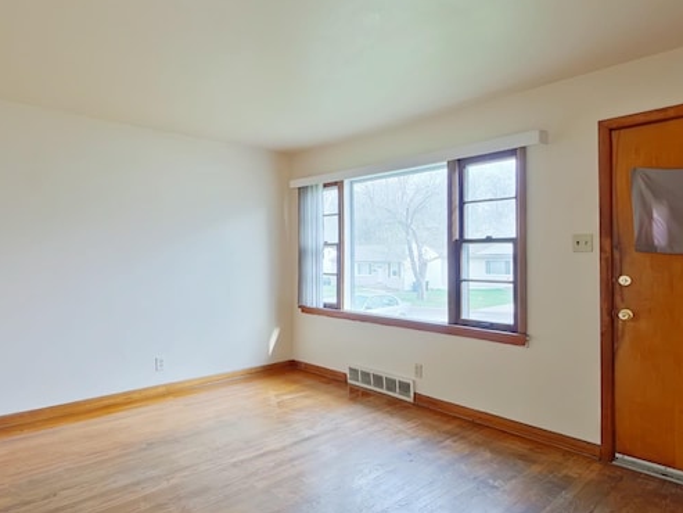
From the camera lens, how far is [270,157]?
5.13 metres

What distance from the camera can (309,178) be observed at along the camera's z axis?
5002 mm

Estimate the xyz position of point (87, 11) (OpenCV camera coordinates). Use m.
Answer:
(-1.24, -1.20, 2.11)

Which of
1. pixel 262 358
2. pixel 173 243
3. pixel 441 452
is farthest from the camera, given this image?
pixel 262 358

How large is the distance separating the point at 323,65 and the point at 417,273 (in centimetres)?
215

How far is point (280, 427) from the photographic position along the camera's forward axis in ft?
11.3

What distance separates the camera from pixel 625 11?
7.64ft

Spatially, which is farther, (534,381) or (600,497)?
(534,381)

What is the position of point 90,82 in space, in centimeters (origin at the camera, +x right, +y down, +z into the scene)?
(-173, -120, 298)

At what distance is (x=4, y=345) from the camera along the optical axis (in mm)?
3298

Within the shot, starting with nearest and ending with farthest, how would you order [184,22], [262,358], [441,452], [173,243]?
[184,22]
[441,452]
[173,243]
[262,358]

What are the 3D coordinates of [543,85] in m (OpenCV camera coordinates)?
(1.43, -1.22, 3.32)

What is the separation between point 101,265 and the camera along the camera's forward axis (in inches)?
150

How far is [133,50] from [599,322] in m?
3.36

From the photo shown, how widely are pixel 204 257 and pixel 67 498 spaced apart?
2.53 m

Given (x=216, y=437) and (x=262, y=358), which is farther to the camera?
(x=262, y=358)

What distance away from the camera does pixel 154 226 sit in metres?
4.15

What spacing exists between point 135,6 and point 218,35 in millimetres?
447

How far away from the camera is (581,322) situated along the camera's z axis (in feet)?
10.4

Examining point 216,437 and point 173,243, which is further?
point 173,243

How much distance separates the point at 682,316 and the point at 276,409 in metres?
2.92

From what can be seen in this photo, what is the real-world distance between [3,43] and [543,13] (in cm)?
290

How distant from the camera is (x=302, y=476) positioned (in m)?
2.72
